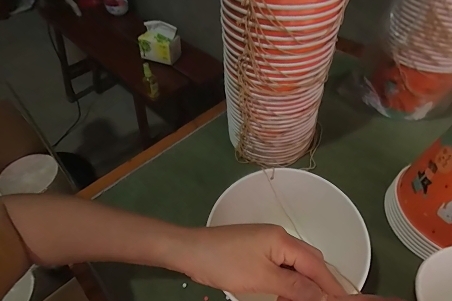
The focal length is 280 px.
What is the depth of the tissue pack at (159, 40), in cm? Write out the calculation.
Edges: (160, 20), (160, 63)
Physical size ≈ 16.3 cm
Size in pixels = 63 - 20 = 43 px
Distance = focal length × physical size / size in pixels = 280 × 16.3 / 43 = 106.1 cm
